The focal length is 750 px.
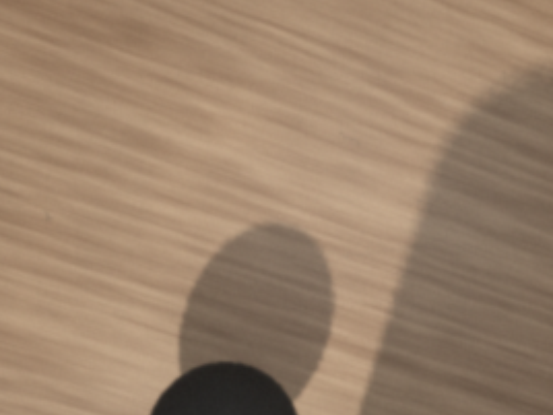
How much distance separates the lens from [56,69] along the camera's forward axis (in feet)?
0.687

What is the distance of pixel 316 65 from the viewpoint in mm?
207

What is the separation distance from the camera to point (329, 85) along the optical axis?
0.208 metres

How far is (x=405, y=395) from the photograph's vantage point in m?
0.225

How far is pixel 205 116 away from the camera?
0.691 feet

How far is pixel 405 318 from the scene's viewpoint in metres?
0.220

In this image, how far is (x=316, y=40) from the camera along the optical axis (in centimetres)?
20.6

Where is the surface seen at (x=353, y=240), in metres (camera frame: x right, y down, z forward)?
(0.022, 0.010, 0.216)

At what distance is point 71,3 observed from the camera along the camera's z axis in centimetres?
20.6

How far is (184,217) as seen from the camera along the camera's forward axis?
0.709ft

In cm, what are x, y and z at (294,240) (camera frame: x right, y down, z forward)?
(0.5, 1.0, 21.6)

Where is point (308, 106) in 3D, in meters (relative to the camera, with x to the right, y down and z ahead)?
(0.009, -0.028, 0.209)
